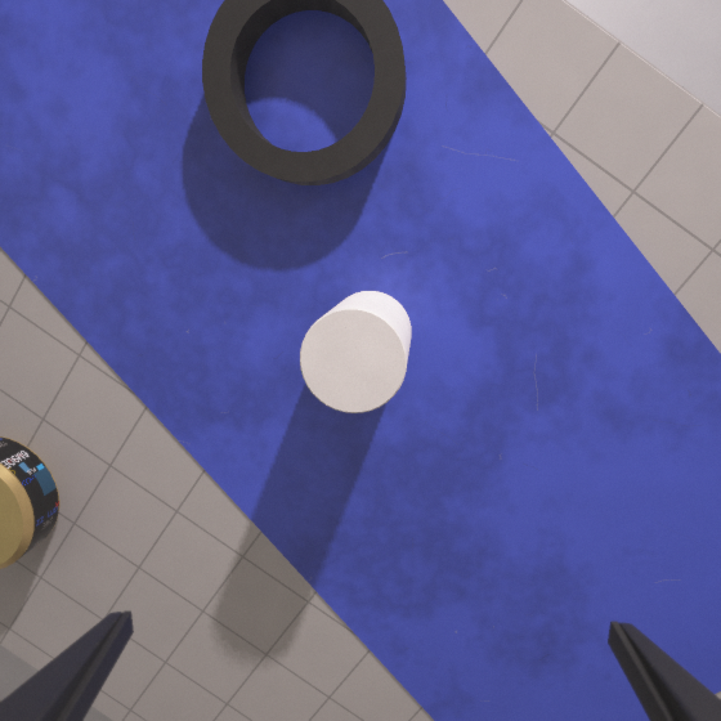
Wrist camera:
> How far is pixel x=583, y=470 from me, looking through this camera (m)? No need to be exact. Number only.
0.35
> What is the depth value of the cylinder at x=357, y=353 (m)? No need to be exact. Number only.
0.26
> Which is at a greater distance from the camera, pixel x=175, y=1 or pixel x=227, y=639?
pixel x=227, y=639
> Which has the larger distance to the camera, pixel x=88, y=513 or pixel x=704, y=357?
pixel x=88, y=513
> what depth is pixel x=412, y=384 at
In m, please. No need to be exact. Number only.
0.35
